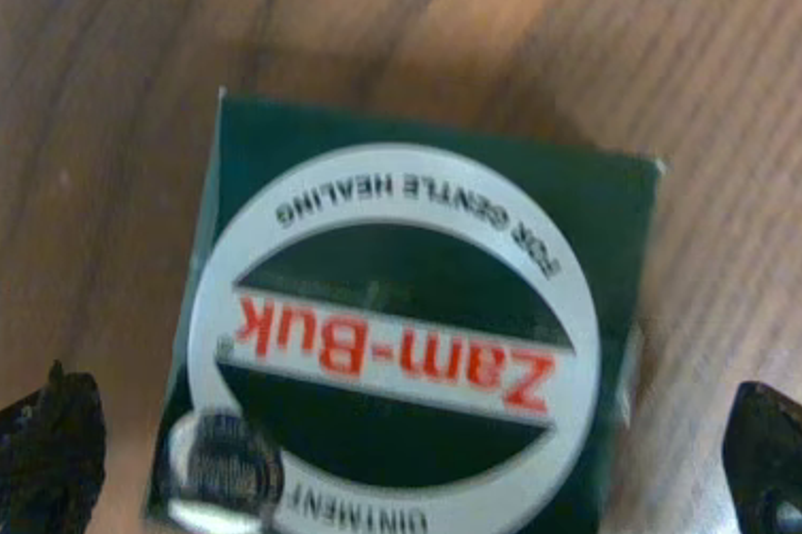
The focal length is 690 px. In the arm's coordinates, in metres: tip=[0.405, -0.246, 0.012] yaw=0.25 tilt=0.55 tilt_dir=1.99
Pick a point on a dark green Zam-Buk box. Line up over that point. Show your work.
Dark green Zam-Buk box: at (407, 345)
Going straight down, the gripper lands at: (411, 437)
Gap right in the image ≈ -0.001 m
Gap up in the image ≈ 0.013 m
Image right, in the arm's axes = (cos(yaw), sin(yaw)) = (cos(0.25), sin(0.25)) = (0.969, 0.247)
Image up, in the arm's axes = (-sin(yaw), cos(yaw)) = (-0.247, 0.969)
Move = gap right · image right + gap up · image up = -0.001 · (0.969, 0.247) + 0.013 · (-0.247, 0.969) = (-0.004, 0.012) m
Target = tip + move = (0.405, -0.246) + (-0.004, 0.012) = (0.401, -0.234) m
Length of the move = √((-0.004)² + 0.012²) = 0.013 m
Lined up before moving (within 0.02 m)? 0.013 < 0.02, so yes
